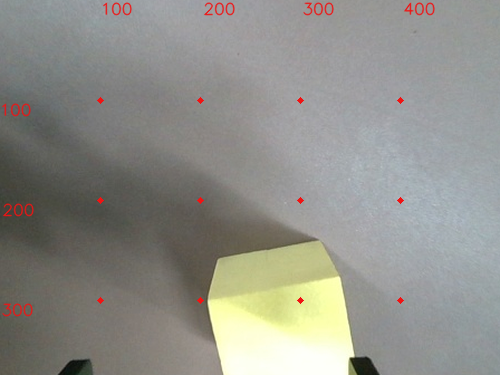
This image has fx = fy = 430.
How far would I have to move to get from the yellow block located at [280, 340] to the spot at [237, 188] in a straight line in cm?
8.8cm.
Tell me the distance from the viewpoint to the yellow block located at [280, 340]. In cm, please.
19.0cm.
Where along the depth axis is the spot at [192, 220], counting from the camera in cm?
24.5cm.
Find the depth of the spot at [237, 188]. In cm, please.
24.2cm.
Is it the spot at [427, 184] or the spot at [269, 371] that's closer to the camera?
The spot at [269, 371].
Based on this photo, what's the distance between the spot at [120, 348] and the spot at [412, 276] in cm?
17.8cm.
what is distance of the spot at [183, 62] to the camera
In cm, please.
23.5cm.
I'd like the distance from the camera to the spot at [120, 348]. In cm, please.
25.5cm.
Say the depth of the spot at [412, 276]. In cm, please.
24.6cm.
